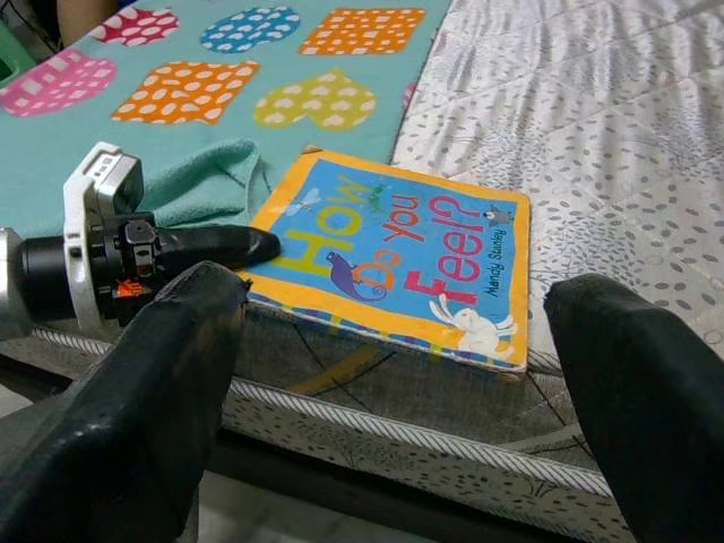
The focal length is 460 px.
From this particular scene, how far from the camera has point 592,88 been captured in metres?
0.431

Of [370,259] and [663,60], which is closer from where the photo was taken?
[370,259]

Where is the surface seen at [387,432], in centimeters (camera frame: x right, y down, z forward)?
(1.7, 10.7, 30.2)

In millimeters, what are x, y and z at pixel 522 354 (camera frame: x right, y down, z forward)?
(86, 47, 249)

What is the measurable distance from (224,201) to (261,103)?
0.165 meters

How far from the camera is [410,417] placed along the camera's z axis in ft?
0.956

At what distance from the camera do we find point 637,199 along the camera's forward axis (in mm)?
330

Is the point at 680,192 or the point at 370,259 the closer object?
the point at 370,259

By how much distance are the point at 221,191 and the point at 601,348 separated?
1.079 ft

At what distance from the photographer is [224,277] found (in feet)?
0.300

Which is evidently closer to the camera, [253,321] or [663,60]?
[253,321]

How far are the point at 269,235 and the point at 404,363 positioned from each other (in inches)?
4.39

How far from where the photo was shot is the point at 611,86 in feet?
1.408

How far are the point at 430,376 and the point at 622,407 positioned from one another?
0.195 meters

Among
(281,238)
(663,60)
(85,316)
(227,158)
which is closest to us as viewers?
(85,316)

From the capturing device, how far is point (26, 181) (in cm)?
41.9

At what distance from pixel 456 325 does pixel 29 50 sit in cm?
122.5

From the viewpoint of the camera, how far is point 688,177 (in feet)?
1.115

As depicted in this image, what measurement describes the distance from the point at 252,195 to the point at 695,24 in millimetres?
505

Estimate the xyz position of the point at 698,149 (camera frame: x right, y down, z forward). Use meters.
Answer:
(0.261, -0.091, 0.358)

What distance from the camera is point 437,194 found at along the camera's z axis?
13.58 inches

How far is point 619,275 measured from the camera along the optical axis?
288mm

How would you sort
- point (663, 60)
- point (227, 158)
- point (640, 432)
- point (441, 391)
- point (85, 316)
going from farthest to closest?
1. point (663, 60)
2. point (227, 158)
3. point (441, 391)
4. point (85, 316)
5. point (640, 432)
